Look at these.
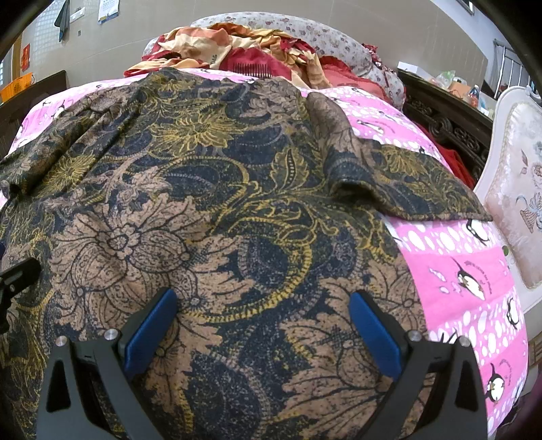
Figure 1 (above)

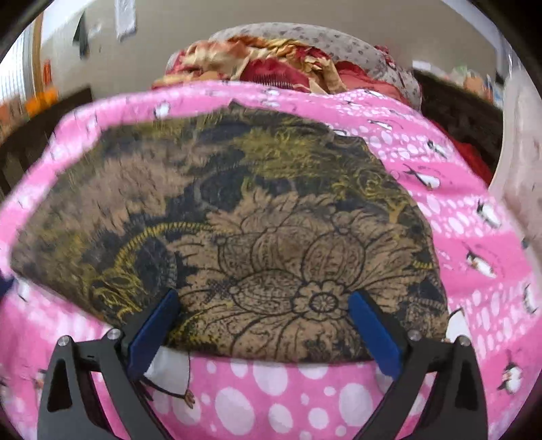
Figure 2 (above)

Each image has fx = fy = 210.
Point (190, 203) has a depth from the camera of 14.4 cm.
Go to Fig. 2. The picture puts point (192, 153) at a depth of 19.2 cm.
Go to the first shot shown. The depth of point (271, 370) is 8.1 cm.
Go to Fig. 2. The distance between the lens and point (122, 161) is 18.0 cm.
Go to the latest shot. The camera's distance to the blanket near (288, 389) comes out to 7.5 cm.
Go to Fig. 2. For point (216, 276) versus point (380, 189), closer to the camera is point (216, 276).
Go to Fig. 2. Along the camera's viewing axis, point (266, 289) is 11.0 cm out.
